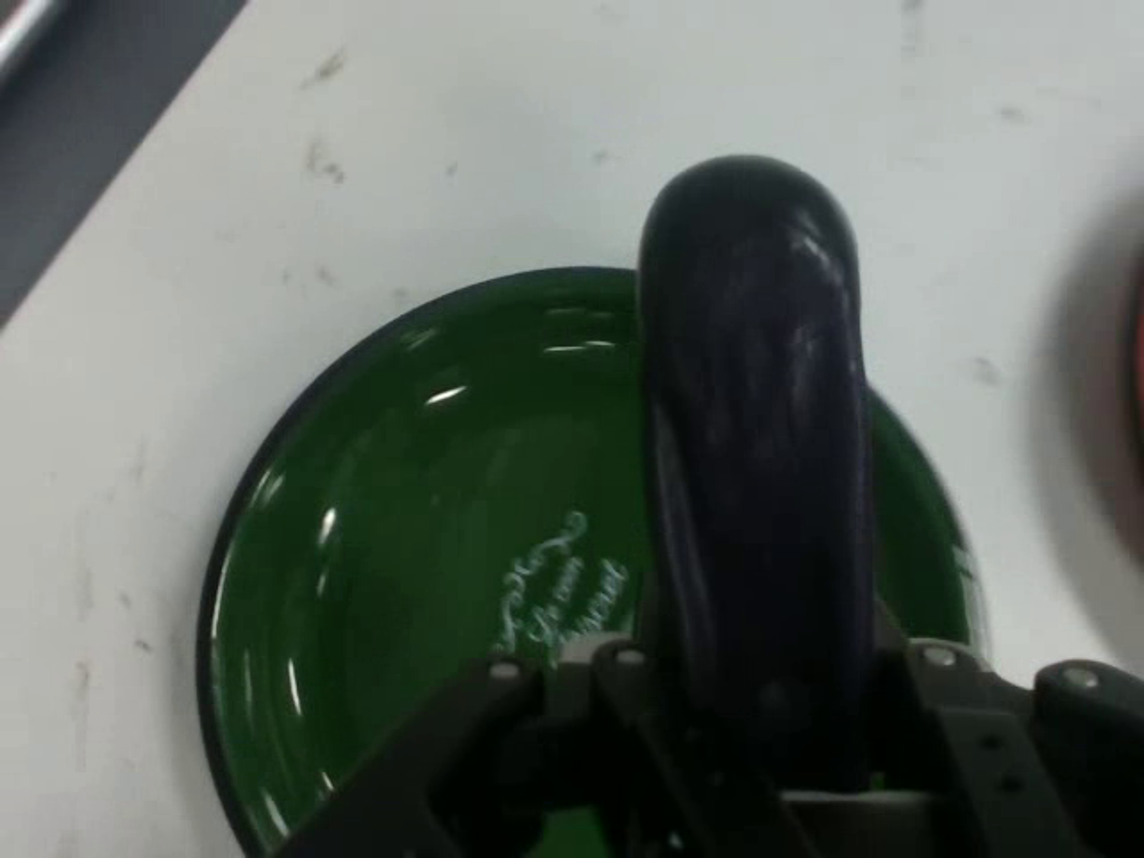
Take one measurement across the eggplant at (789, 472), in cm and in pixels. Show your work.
True size ≈ 3.0 cm
Edge pixels: (650, 478), (868, 470)
Size in the image = √((868 − 650)² + (478 − 470)²) = 218 px
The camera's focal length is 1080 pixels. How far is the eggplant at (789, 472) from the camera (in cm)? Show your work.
Depth = focal length × true size / size in the image = 1080 × 3.0 / 218 = 14.9 cm
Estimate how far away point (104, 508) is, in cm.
34.2
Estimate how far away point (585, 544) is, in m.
0.342
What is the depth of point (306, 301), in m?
0.365
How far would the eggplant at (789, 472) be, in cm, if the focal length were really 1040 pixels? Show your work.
Depth = focal length × true size / size in the image = 1040 × 3.0 / 218 = 14.3 cm
